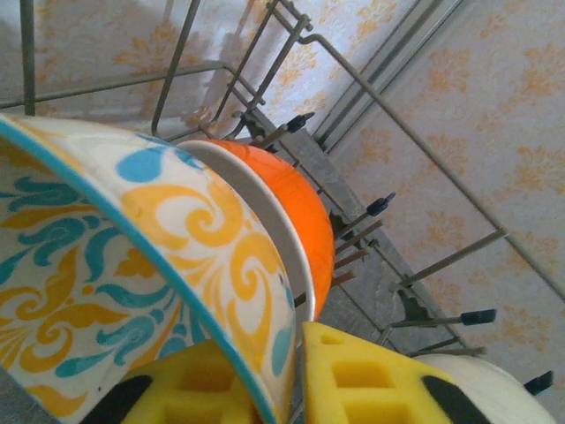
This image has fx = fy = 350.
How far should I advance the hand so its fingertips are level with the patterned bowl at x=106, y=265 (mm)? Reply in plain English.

The patterned bowl at x=106, y=265: 38 mm.

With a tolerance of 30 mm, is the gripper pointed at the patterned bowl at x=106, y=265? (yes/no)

no

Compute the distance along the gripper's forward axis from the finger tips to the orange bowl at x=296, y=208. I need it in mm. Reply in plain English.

Roughly 59 mm.

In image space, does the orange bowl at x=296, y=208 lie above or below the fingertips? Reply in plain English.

The orange bowl at x=296, y=208 appears above the fingertips in the picture.

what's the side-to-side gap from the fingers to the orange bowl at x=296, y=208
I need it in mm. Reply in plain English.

Roughly 4 mm right for the orange bowl at x=296, y=208.

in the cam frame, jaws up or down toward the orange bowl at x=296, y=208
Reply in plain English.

Shift up, then it points at the orange bowl at x=296, y=208.

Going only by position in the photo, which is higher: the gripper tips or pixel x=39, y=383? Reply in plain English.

In the photo, the gripper tips appear higher than pixel x=39, y=383.

